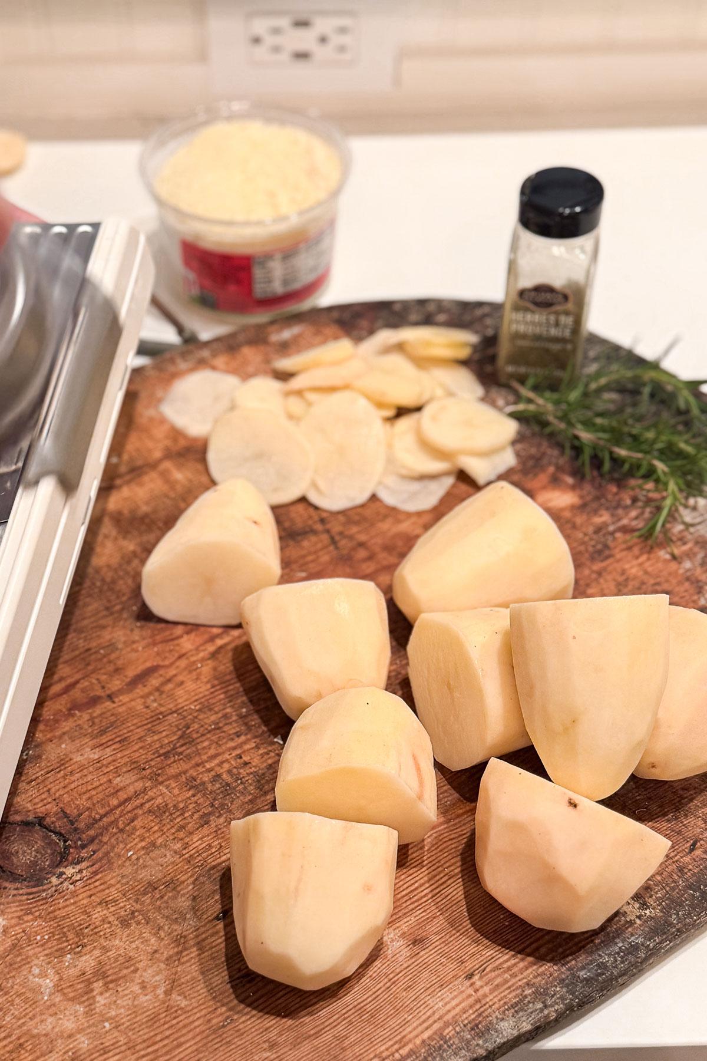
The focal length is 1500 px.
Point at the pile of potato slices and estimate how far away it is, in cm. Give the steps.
Pixel: (351, 420)
Edges: (173, 424), (513, 420)
Size in the image = √((513 − 173)² + (424 − 420)²) = 340 px
Actual size ≈ 16.1 cm
Distance = focal length × actual size ÷ size in the image = 1500 × 16.1 ÷ 340 = 71.0 cm
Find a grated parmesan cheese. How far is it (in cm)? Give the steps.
Pixel: (248, 171)
Edges: (155, 181), (339, 164)
Size in the image = √((339 − 155)² + (181 − 164)²) = 185 px
Actual size ≈ 9.7 cm
Distance = focal length × actual size ÷ size in the image = 1500 × 9.7 ÷ 185 = 78.6 cm
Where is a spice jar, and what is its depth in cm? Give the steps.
Pixel: (550, 275)
Edges: (533, 372), (567, 167)
Size in the image = √((567 − 533)² + (372 − 167)²) = 208 px
Actual size ≈ 9.7 cm
Distance = focal length × actual size ÷ size in the image = 1500 × 9.7 ÷ 208 = 70.0 cm
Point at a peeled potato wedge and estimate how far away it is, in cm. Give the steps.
Pixel: (590, 684)
Edges: (587, 797), (594, 597)
Size in the image = √((594 − 587)² + (797 − 597)²) = 200 px
Actual size ≈ 7.7 cm
Distance = focal length × actual size ÷ size in the image = 1500 × 7.7 ÷ 200 = 57.8 cm
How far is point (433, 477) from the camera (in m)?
0.707
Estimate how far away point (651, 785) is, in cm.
60.6
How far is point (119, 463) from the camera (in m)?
0.710
